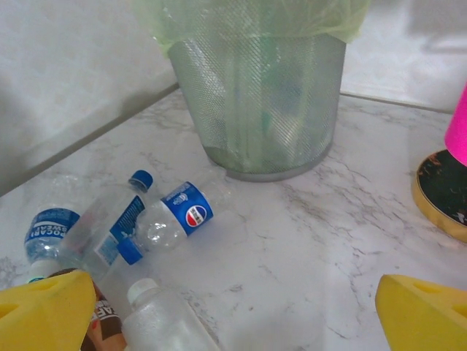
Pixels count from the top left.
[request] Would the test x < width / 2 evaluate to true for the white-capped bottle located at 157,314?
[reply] yes
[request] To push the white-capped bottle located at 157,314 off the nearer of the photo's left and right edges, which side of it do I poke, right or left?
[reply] right
